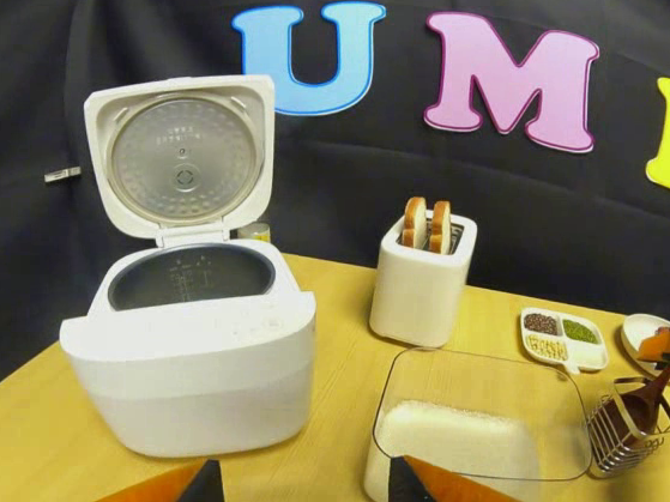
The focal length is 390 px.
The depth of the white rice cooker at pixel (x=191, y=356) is 25.6 centimeters.
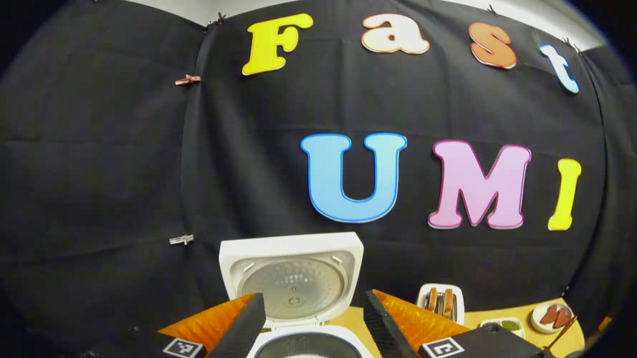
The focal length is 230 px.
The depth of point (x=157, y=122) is 68.3 centimeters.
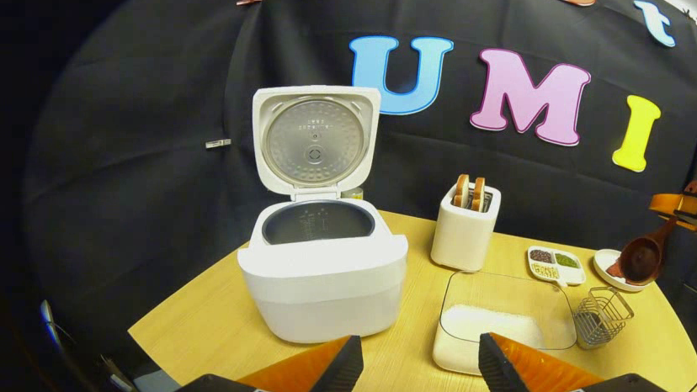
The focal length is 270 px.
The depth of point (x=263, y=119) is 47.7 centimeters.
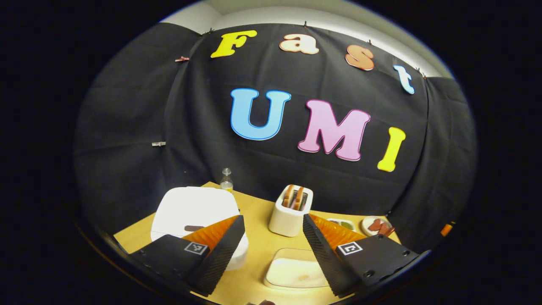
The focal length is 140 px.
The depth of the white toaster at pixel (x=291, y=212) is 40.7 centimeters.
